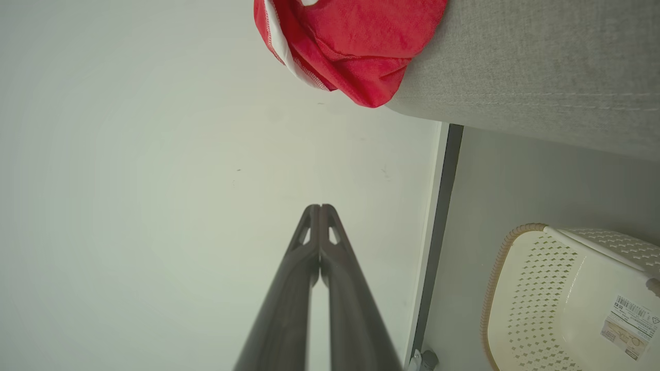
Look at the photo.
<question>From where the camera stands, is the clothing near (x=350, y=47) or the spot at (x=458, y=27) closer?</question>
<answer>spot at (x=458, y=27)</answer>
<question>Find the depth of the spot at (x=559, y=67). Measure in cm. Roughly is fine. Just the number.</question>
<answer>12</answer>
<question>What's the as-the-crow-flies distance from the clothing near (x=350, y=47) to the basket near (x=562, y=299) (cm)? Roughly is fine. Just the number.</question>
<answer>55</answer>
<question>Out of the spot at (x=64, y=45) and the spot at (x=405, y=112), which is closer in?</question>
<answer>spot at (x=405, y=112)</answer>
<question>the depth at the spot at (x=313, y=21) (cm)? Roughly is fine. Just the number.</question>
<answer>24</answer>
